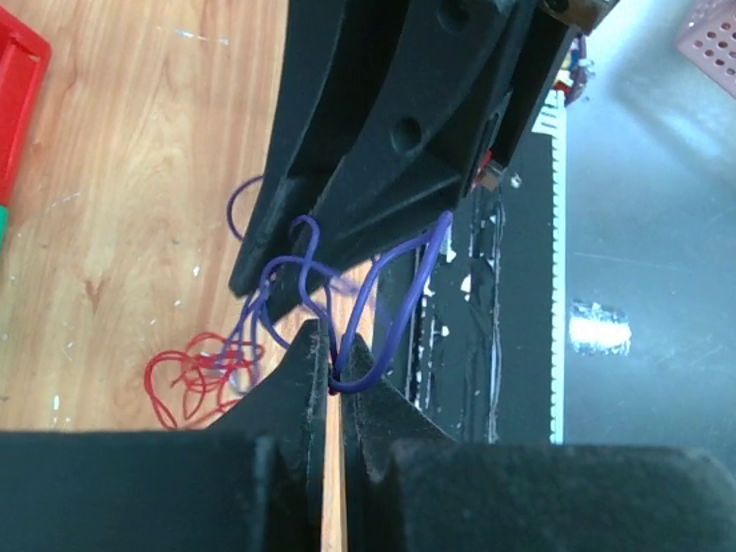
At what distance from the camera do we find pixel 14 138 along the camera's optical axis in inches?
14.02

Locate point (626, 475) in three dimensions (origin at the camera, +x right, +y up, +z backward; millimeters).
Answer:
(15, -12, -34)

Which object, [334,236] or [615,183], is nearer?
[334,236]

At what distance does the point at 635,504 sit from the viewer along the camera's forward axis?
1.31 inches

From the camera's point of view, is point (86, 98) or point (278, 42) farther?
point (278, 42)

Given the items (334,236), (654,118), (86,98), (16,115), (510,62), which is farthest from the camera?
(654,118)

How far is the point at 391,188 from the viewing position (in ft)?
0.571

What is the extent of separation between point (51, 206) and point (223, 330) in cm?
14.7

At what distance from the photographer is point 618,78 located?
0.578 meters

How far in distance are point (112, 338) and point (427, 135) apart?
31.6cm

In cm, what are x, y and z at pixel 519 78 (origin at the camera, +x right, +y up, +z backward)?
(4.3, 5.7, -16.6)

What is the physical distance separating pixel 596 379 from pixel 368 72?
41.3cm

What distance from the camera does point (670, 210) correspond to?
56.1 cm

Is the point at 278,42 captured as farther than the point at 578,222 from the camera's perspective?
No

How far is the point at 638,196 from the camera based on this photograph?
553 millimetres

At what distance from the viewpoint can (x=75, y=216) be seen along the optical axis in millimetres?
390

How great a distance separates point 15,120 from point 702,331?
0.586 meters

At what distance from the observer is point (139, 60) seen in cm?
42.7

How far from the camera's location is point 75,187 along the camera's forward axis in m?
0.394

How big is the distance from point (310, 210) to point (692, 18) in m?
0.602

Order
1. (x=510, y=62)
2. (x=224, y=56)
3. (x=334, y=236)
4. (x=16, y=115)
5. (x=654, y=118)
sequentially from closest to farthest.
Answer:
(x=510, y=62)
(x=334, y=236)
(x=16, y=115)
(x=224, y=56)
(x=654, y=118)

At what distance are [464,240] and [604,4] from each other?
36.5 cm

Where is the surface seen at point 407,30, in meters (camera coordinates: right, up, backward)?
(0.009, 0.056, -0.130)
